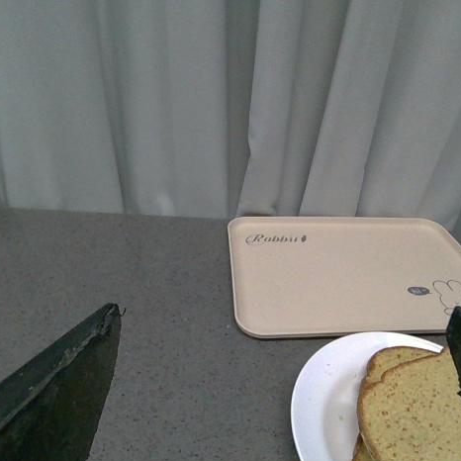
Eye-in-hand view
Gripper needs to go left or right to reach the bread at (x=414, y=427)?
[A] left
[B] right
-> B
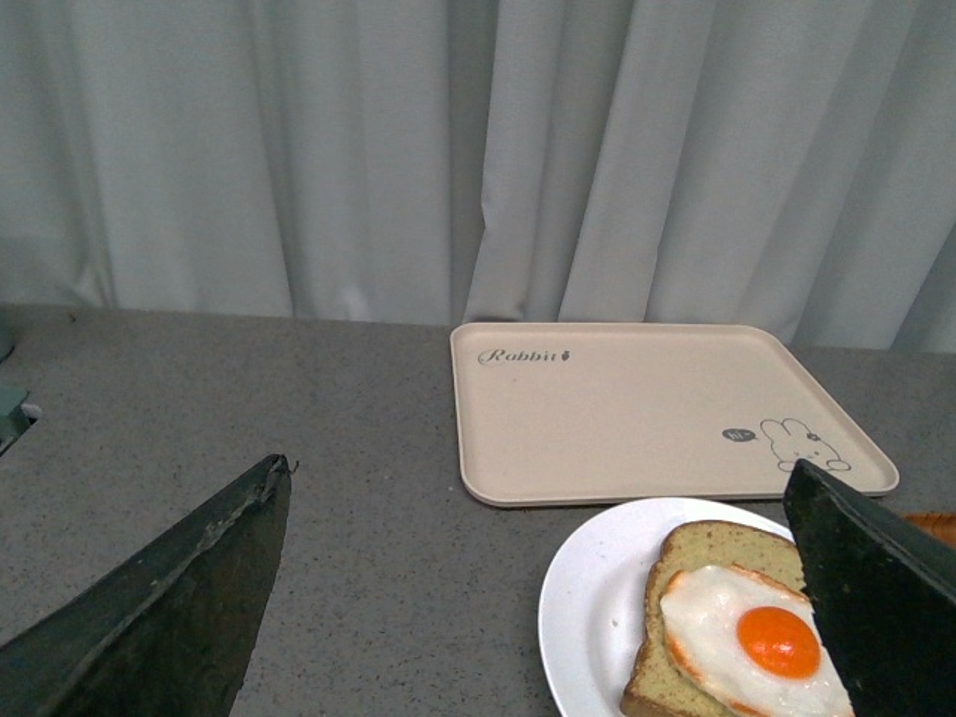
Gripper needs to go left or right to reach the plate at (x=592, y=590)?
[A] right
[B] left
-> A
